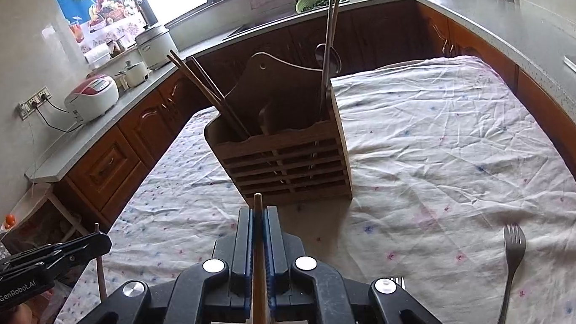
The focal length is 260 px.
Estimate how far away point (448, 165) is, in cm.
26.6
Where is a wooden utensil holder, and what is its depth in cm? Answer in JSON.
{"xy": [288, 164], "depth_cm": 29.3}
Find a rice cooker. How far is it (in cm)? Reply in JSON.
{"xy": [96, 94], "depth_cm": 116.5}
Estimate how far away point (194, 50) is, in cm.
174.1
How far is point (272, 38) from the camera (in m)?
1.371
